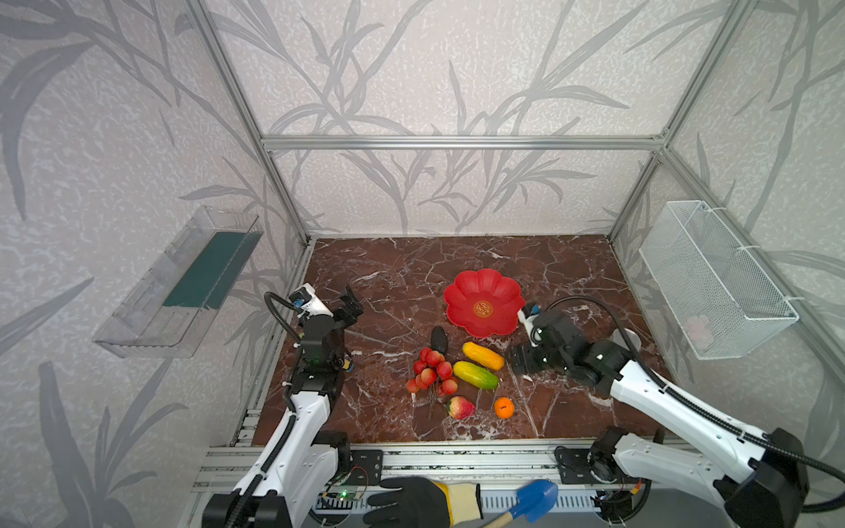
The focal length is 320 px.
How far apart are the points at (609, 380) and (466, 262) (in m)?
0.695
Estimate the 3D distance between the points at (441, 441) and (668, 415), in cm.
51.2
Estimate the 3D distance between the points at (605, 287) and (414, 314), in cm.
65.2
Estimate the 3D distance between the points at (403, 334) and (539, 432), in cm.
45.2
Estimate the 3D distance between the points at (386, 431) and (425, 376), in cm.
17.1
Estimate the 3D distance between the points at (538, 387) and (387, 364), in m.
0.422
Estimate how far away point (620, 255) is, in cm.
124.6
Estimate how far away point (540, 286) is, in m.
1.098
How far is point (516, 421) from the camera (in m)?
0.824
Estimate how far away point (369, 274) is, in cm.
112.7
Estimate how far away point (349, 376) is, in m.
0.893
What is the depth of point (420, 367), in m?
0.875
